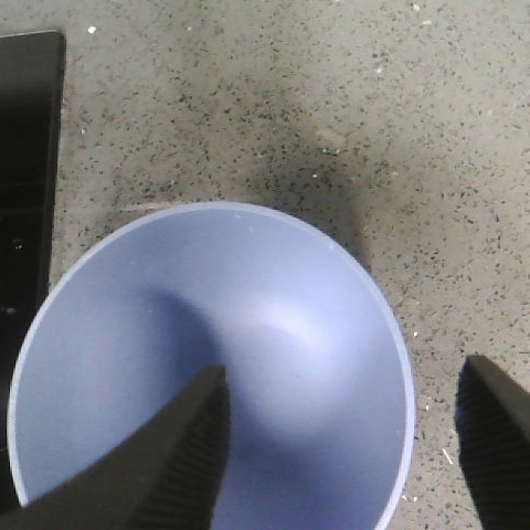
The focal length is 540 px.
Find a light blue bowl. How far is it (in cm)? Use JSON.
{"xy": [237, 286], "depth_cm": 25.8}
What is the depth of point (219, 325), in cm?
26.2
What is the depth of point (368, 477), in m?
0.201
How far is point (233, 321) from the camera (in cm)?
26.1
